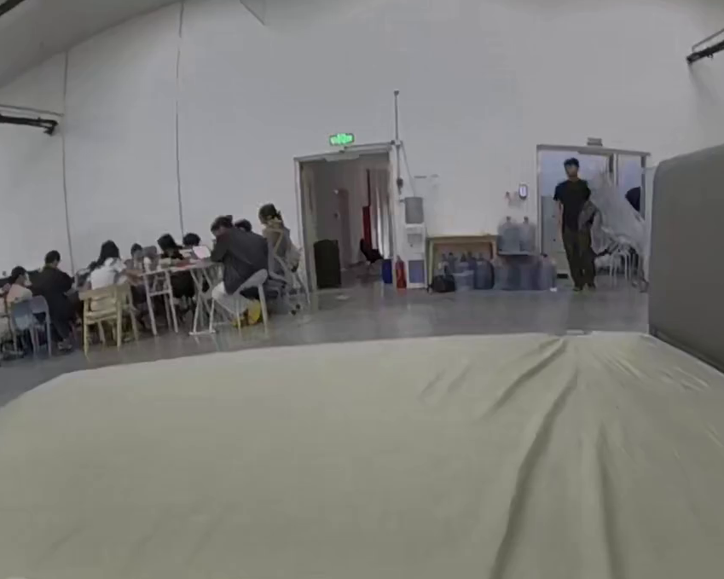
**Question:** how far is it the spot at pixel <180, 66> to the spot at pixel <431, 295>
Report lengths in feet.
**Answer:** 18.4

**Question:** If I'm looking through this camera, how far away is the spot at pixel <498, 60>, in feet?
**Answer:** 21.9

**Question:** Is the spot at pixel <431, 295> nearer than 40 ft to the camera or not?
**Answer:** yep

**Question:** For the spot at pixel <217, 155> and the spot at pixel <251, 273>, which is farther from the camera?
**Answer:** spot at pixel <217, 155>

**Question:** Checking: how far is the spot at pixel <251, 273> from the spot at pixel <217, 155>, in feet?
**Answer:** 10.6

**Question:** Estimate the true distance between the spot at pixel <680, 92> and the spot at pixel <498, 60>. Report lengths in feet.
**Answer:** 9.3

